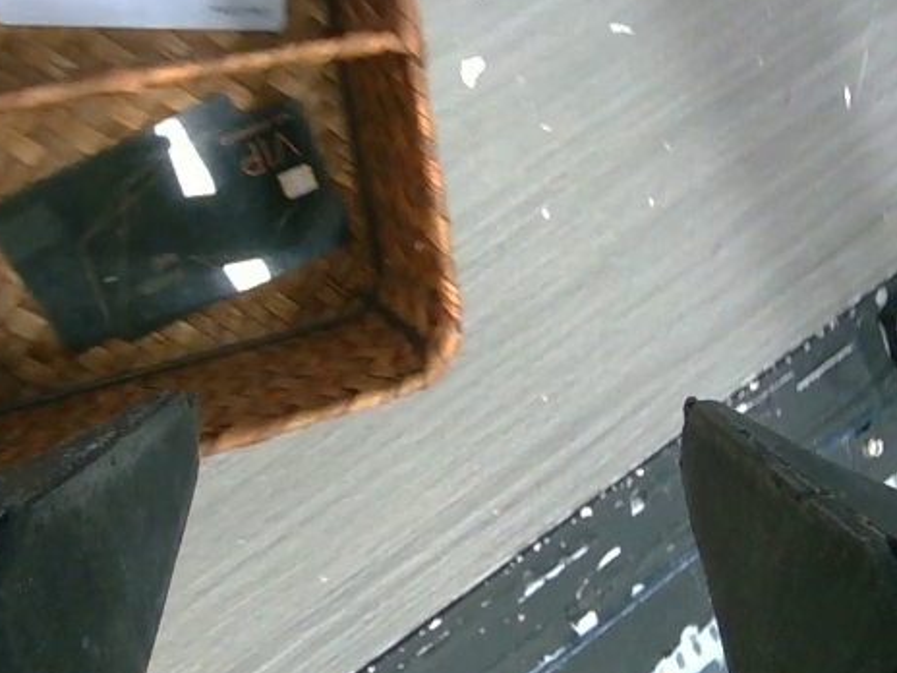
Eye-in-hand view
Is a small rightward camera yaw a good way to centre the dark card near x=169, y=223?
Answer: no
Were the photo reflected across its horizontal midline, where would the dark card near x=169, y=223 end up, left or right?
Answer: left
